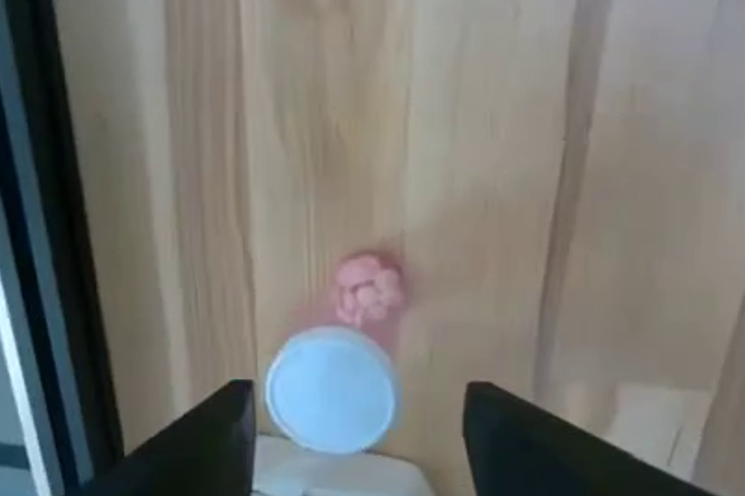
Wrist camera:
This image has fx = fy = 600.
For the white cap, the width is 24 mm.
